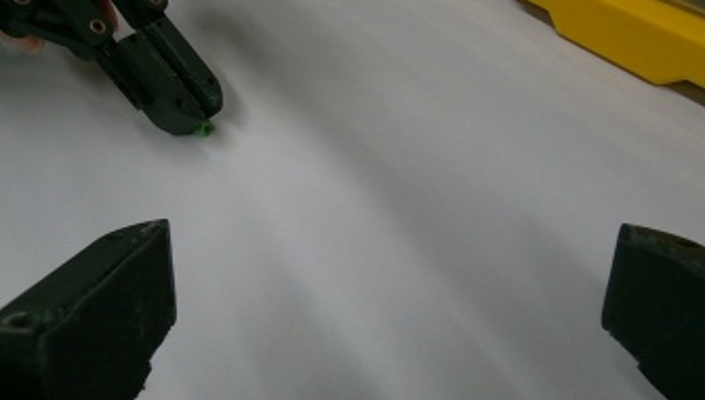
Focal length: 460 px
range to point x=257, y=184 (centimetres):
17.6
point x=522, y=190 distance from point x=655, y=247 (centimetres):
8.2
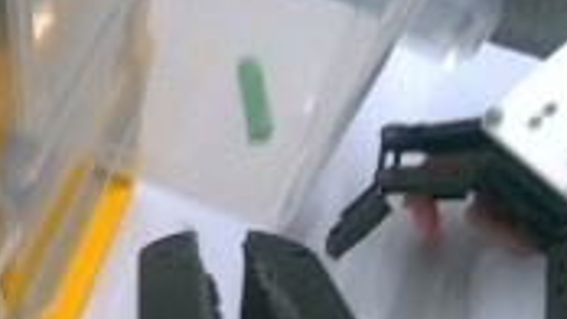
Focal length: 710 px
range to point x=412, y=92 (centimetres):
51.5
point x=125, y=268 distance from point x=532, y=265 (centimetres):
25.0
